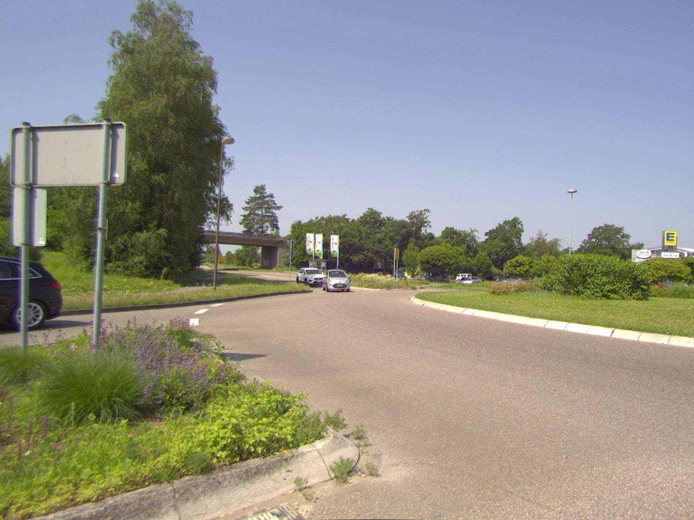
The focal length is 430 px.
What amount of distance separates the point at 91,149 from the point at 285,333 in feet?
14.7

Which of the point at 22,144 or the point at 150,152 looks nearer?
the point at 22,144

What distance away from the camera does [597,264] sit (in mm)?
16127

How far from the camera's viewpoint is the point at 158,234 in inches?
1147

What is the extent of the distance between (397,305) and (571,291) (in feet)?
24.3

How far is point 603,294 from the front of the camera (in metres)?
15.8

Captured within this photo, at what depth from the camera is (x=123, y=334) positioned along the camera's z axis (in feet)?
21.6

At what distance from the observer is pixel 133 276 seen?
26430mm

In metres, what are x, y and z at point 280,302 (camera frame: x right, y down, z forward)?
(-2.33, 1.45, 15.45)

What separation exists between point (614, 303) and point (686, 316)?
2799 mm

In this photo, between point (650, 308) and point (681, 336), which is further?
point (650, 308)

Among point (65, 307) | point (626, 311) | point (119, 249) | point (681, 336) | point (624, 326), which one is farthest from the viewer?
point (119, 249)

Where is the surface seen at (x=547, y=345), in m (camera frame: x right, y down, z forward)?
(3.51, 1.44, 7.23)

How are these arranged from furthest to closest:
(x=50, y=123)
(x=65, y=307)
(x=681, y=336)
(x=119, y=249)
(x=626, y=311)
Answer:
1. (x=119, y=249)
2. (x=626, y=311)
3. (x=65, y=307)
4. (x=681, y=336)
5. (x=50, y=123)

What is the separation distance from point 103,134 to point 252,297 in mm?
12958

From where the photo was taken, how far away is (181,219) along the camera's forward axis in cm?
3159

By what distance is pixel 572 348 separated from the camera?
7.04 metres

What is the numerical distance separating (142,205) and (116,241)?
320 cm

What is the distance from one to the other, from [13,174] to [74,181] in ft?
3.09

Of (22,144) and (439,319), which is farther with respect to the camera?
(439,319)

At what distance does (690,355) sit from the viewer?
6537mm

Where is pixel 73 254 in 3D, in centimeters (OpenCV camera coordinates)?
(-1757, -31, 2880)

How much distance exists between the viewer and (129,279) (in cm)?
2532
